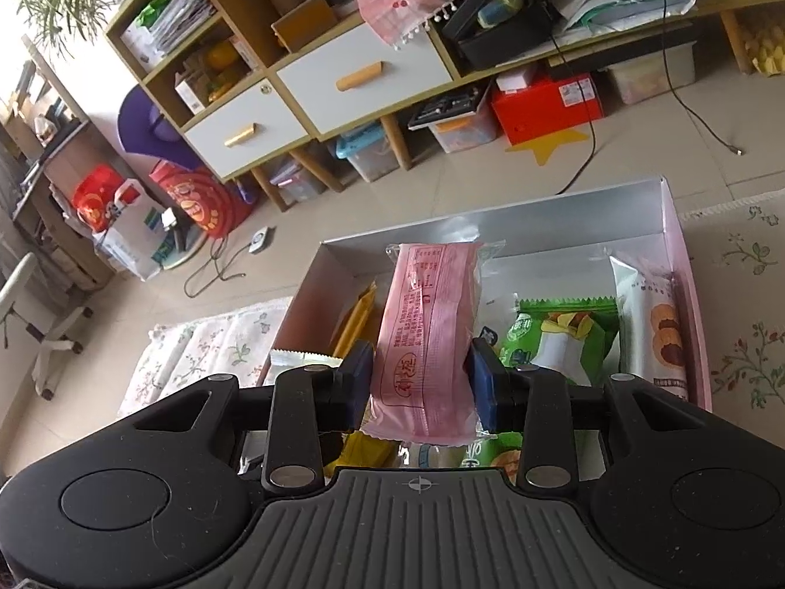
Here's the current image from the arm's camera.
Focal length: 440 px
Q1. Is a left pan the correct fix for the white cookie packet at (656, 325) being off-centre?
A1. no

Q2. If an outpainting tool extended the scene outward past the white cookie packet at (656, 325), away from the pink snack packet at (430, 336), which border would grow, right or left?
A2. right

